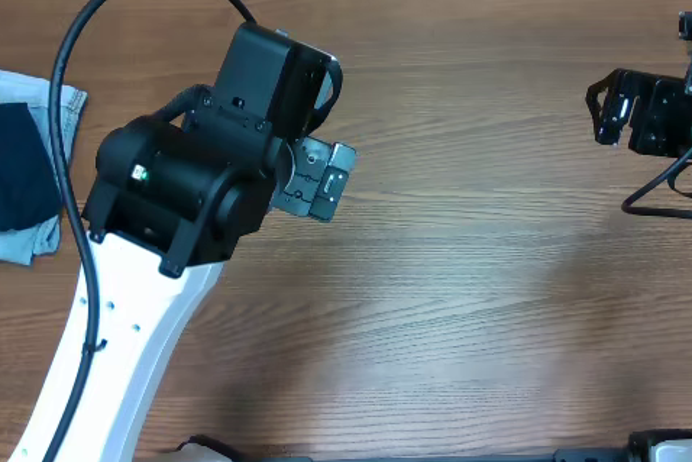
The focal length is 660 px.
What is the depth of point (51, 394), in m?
0.361
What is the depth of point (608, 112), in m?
0.580
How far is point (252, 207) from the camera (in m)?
0.383
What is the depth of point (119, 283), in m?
0.353
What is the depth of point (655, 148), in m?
0.578
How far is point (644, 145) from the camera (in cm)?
57.4
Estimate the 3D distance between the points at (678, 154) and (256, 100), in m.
0.375
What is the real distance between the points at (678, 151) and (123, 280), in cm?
45.1
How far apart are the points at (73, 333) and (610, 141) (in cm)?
45.5
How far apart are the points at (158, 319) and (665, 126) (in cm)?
43.8
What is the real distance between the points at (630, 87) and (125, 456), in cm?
47.8
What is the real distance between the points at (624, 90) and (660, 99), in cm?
3.1
